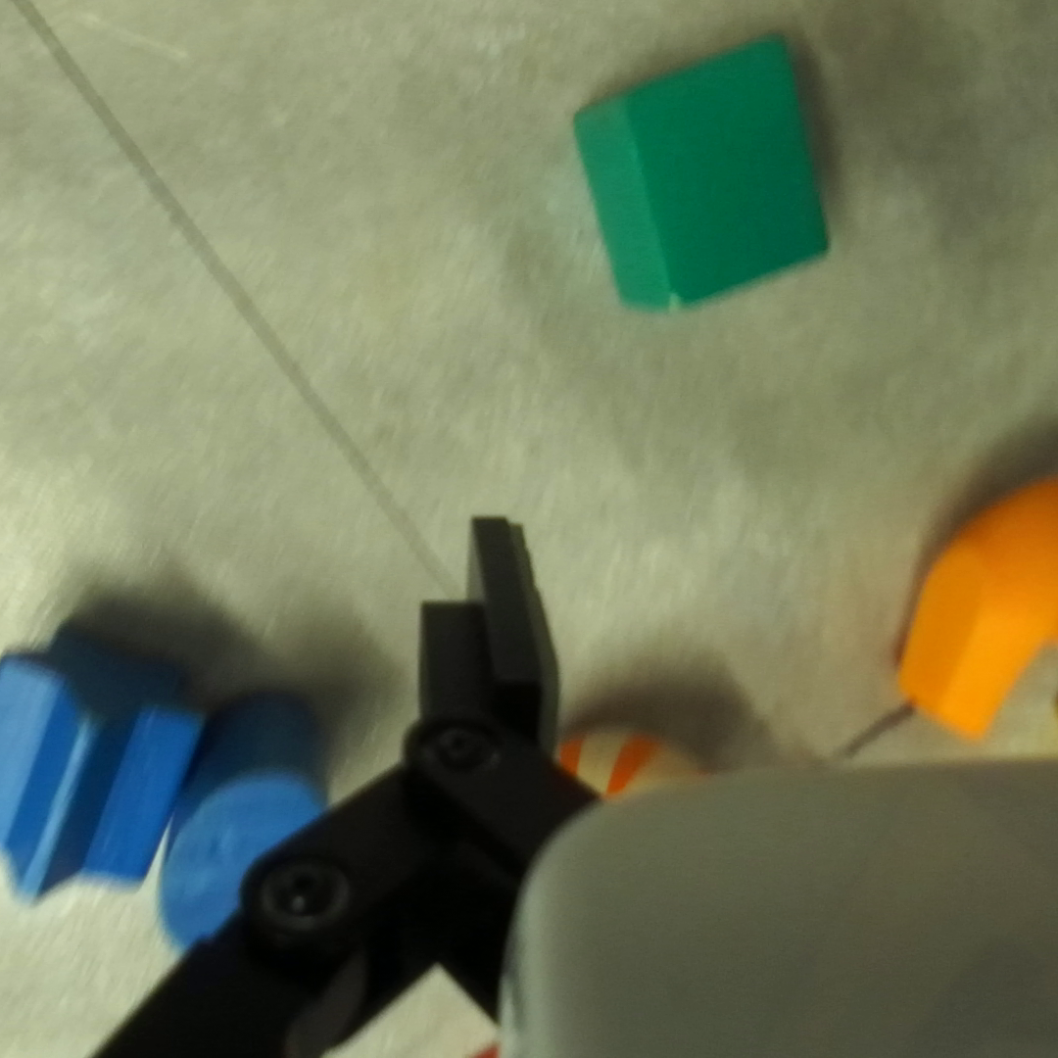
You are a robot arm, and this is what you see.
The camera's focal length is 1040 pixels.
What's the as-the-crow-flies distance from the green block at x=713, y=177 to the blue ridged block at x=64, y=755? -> 16.3cm
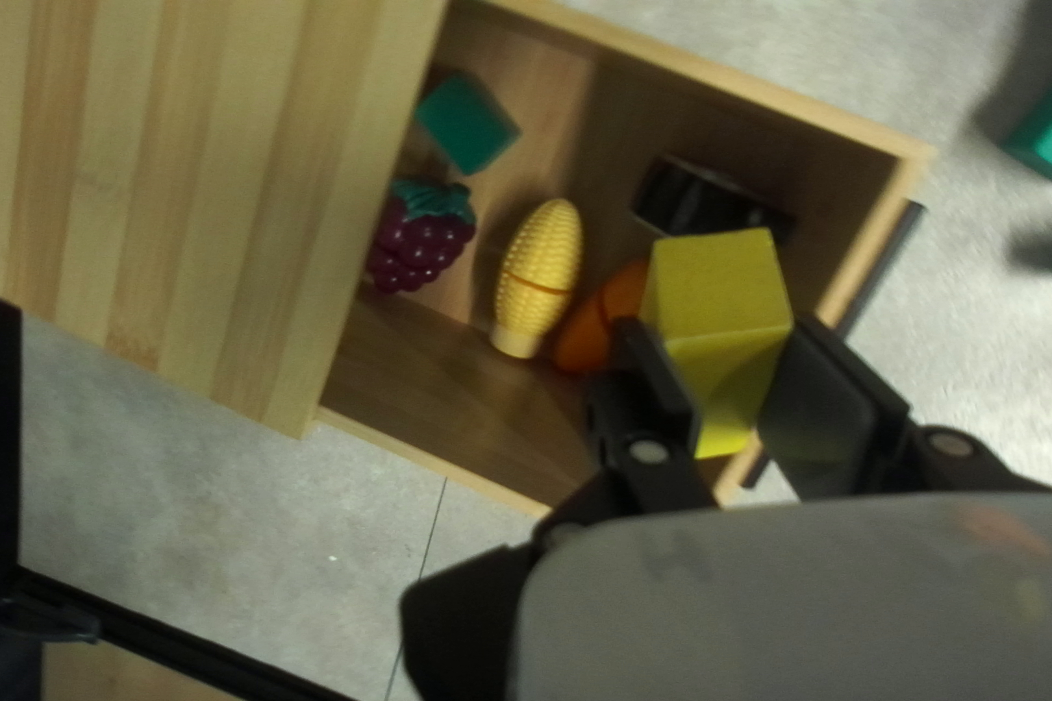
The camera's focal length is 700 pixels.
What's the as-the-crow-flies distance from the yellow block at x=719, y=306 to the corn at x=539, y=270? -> 17.6cm
